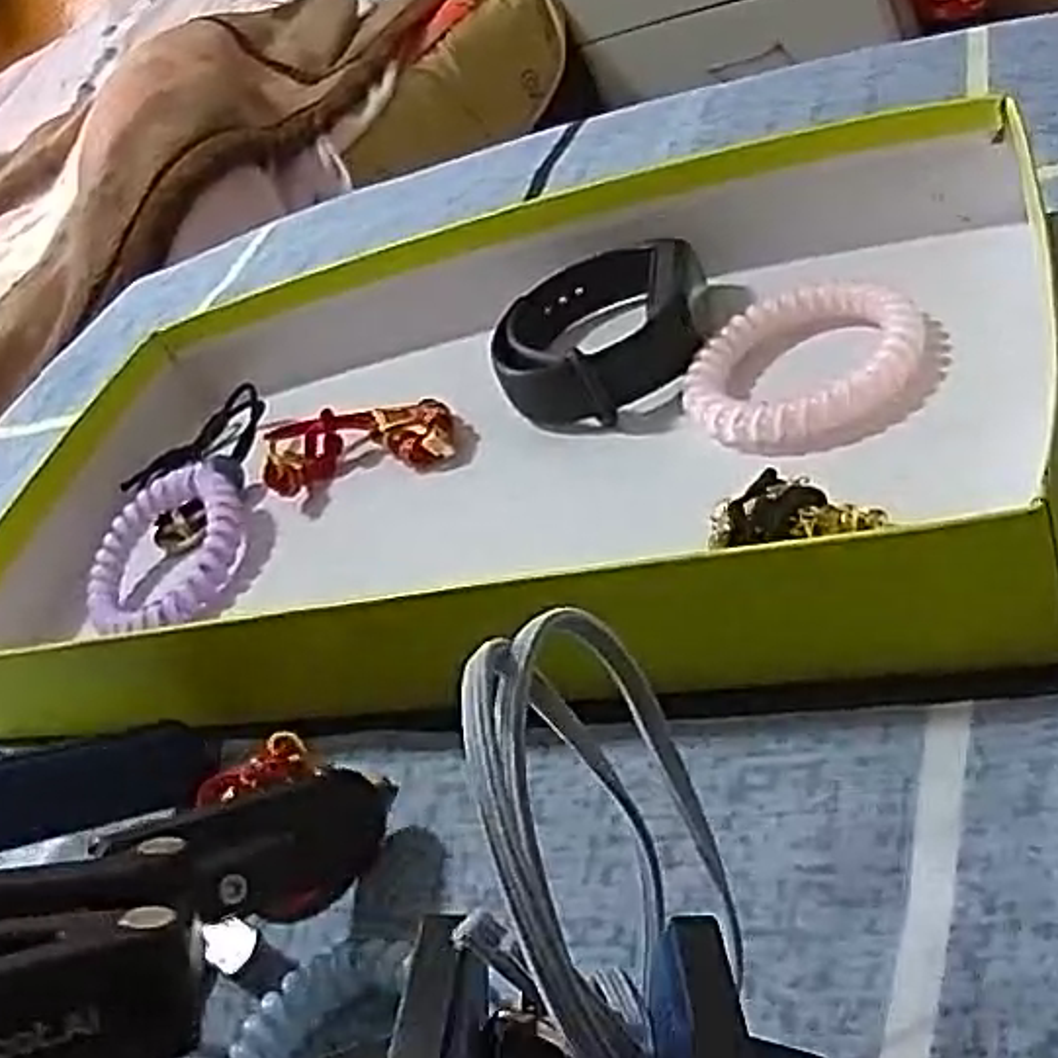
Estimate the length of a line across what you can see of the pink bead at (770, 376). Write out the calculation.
Actual size ~ 5.2 cm
Edge pixels: (684, 394), (926, 346)
Size in the image = sqrt((926 - 684)**2 + (394 - 346)**2) = 247 px
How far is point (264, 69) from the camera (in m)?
1.19
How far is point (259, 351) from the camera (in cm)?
36.5
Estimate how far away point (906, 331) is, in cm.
23.6
